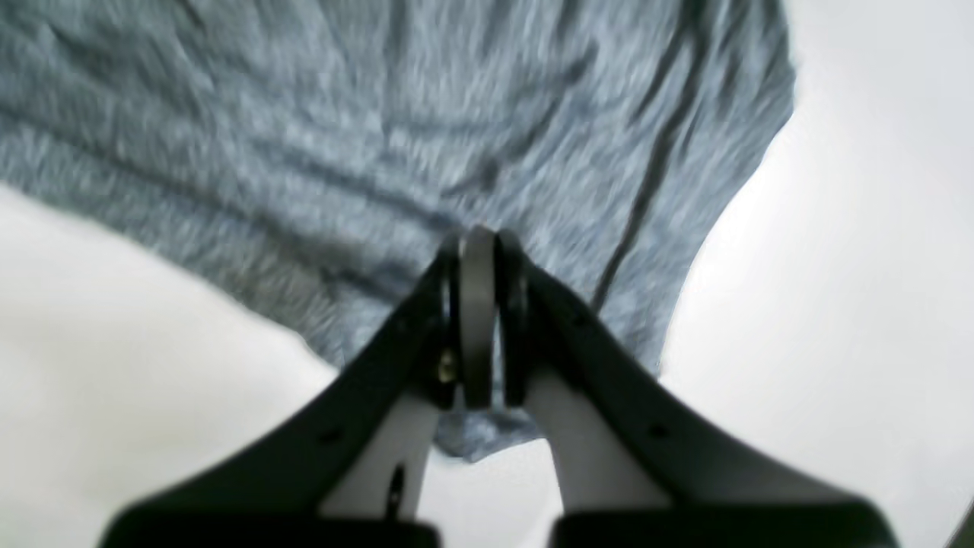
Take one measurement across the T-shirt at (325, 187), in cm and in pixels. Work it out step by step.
Actual size ≈ 34.3 cm
Edges: (17, 187), (740, 187)
Apparent size = 740 - 17 = 723 px
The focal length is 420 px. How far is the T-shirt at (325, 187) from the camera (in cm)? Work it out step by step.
Depth = focal length · actual size / apparent size = 420 · 34.3 / 723 = 19.9 cm
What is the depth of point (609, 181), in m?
0.221
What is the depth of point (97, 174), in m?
0.174
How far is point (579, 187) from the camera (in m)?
0.218
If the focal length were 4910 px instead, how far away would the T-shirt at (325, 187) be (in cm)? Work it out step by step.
Depth = focal length · actual size / apparent size = 4910 · 34.3 / 723 = 232.9 cm
